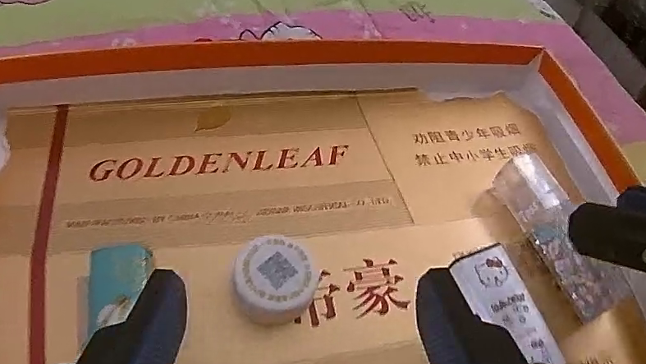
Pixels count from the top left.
Judging by the image, how wide do you think the round white ribbed cap at x=271, y=273 is? Answer in a sentence. -> The round white ribbed cap at x=271, y=273 is roughly 1.1 inches across.
How far is the round white ribbed cap at x=271, y=273 from me, looking through this camera? Answer in a sentence. -> In this image, the depth of the round white ribbed cap at x=271, y=273 is roughly 6.5 inches.
